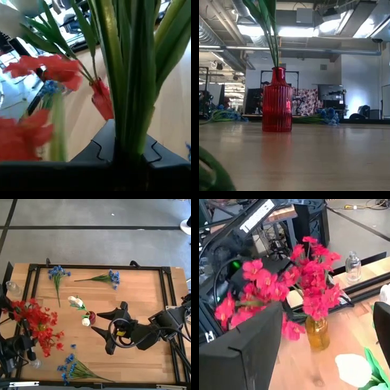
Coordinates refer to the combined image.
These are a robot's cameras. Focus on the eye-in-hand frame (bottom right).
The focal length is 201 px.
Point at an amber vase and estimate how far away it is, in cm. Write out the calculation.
Position in the image: (317, 334)
Edges: (307, 334), (327, 331)
Apparent size = sqrt((327 - 307)**2 + (334 - 331)**2) = 20 px
Actual size ~ 5.9 cm
Depth = focal length * actual size / apparent size = 201 * 5.9 / 20 = 59.3 cm
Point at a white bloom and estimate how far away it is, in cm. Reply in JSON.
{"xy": [355, 368], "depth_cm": 21.9}
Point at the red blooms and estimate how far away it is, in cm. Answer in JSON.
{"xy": [310, 288], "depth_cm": 41.9}
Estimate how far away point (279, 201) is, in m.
0.45
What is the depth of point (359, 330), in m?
0.63
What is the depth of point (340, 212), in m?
4.08
